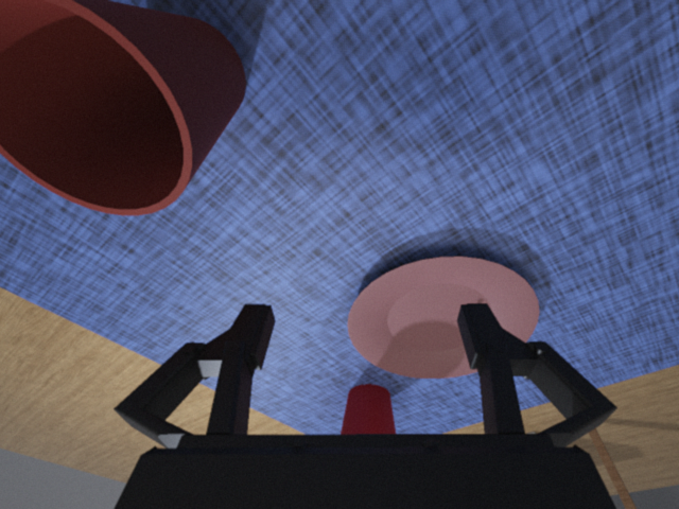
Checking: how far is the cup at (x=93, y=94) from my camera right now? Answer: 161 mm
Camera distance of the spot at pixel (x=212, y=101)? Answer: 141 mm
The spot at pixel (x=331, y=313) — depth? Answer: 320 mm
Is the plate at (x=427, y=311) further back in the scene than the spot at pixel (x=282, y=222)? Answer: Yes
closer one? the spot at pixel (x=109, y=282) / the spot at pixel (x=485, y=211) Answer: The spot at pixel (x=485, y=211)
